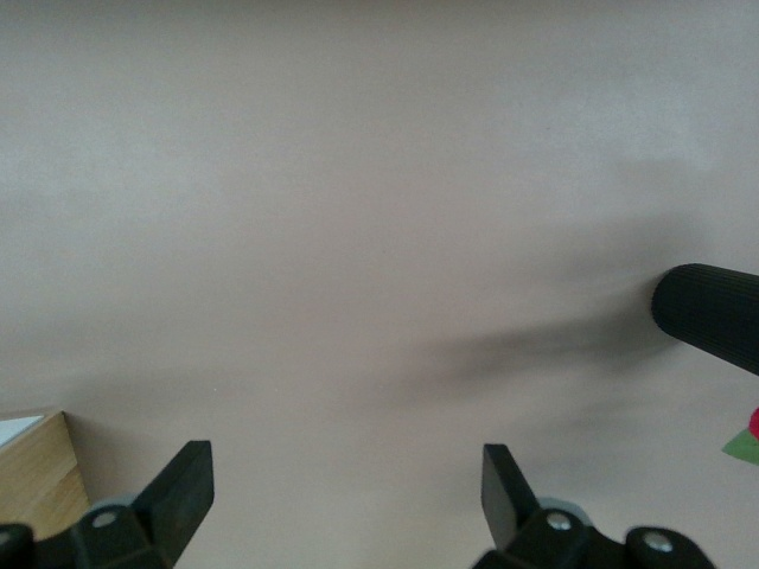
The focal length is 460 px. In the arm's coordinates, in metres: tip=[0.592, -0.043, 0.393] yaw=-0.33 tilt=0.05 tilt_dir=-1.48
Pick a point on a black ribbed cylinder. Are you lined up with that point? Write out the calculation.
Black ribbed cylinder: pixel (713, 332)
Where the gripper would land: (363, 282)
Offset right in the picture ≈ 0.348 m
Offset up in the picture ≈ -0.037 m
Picture right, in the arm's axes = (cos(yaw), sin(yaw)) = (cos(-0.33), sin(-0.33)) = (0.946, -0.324)
Picture up, in the arm's axes = (-sin(yaw), cos(yaw)) = (0.324, 0.946)
Move = offset right * picture right + offset up * picture up = 0.348 * (0.946, -0.324) + (-0.037) * (0.324, 0.946) = (0.317, -0.148) m
Target = tip + move = (0.592, -0.043) + (0.317, -0.148) = (0.909, -0.191) m
Distance to move = sqrt(0.317^2 + (-0.148)^2) = 0.350 m
Lined up (within 0.02 m)? 0.350 >= 0.02, so no
